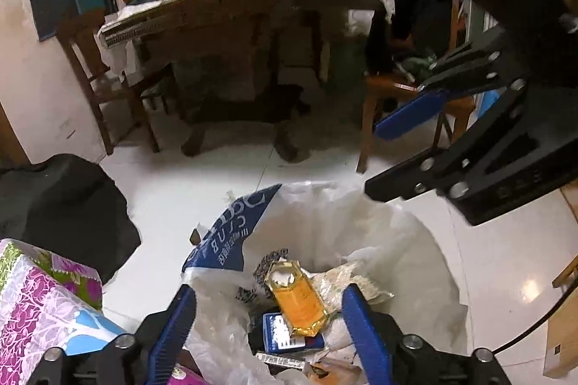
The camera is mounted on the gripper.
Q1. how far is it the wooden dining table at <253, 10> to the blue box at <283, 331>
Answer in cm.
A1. Close to 63.6 cm.

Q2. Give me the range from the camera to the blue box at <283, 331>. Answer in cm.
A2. Roughly 29.1 cm.

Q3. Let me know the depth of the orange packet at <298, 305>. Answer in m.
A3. Estimated at 0.280 m.

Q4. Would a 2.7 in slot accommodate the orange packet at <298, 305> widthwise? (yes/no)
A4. yes

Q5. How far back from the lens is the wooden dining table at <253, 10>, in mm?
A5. 474 mm, roughly.

